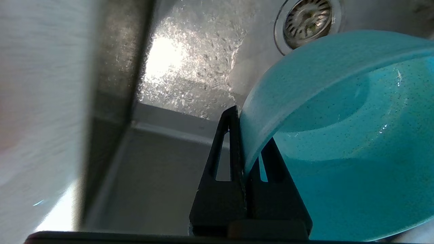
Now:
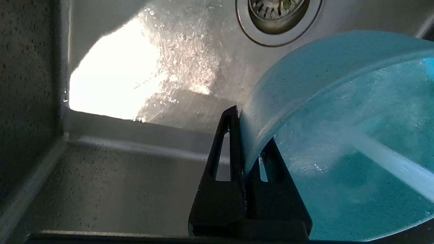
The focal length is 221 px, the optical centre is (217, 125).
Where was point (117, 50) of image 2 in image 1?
[182, 59]
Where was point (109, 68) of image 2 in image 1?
[174, 73]
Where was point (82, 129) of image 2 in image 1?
[145, 119]
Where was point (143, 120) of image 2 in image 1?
[192, 113]
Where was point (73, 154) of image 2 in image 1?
[137, 138]
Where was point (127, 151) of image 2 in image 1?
[176, 138]
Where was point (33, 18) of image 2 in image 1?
[134, 37]
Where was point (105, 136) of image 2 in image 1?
[161, 125]
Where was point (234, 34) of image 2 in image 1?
[270, 49]
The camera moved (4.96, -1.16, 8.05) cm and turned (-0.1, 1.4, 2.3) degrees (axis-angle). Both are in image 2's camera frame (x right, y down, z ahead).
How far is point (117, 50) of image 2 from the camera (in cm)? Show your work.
Same point in image 1: (182, 59)
Lens distortion: small
Without the rotation = (182, 59) rotated by (0.1, -1.4, -2.3) degrees = (174, 60)
Parallax in x = 174 - 117 = 57 px
Pixels from centre = 174 - 217 = -43 px
Depth = (focal length * move right - pixels from centre * move ahead) / parallax = (221 * 4.96 - (-43) * 8.05) / 57 = (1096.16 - (-346.15)) / 57 = 1442.31 / 57 = 25.3 cm
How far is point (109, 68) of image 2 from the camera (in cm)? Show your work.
Same point in image 1: (174, 73)
Lens distortion: small
Without the rotation = (174, 73) rotated by (0.1, -1.4, -2.3) degrees = (166, 74)
Parallax in x = 166 - 109 = 57 px
Pixels from centre = 166 - 217 = -51 px
Depth = (focal length * move right - pixels from centre * move ahead) / parallax = (221 * 4.96 - (-51) * 8.05) / 57 = (1096.16 - (-410.55)) / 57 = 1506.71 / 57 = 26.4 cm
